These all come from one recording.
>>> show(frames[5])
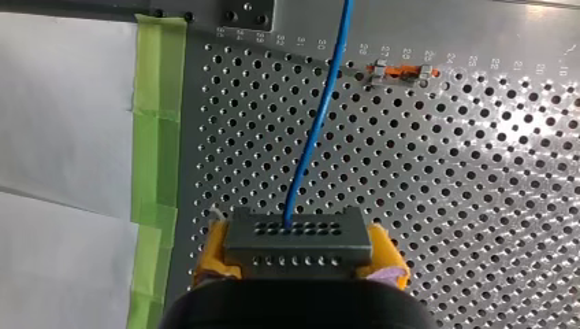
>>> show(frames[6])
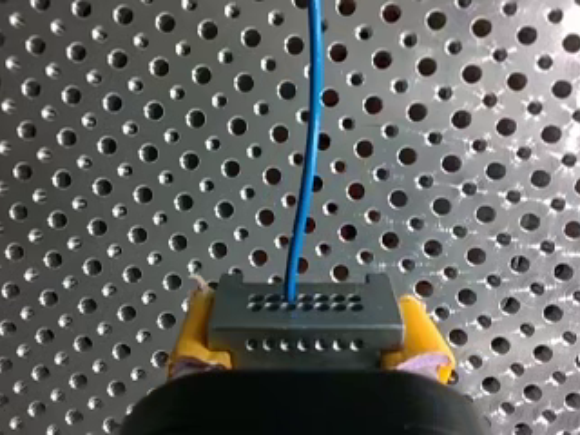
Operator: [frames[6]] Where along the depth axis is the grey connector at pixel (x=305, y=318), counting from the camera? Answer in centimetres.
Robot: 11.8 centimetres
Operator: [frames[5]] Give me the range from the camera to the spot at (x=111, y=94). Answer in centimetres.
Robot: 43.0 centimetres
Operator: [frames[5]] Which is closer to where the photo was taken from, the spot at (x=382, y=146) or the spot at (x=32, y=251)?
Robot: the spot at (x=382, y=146)
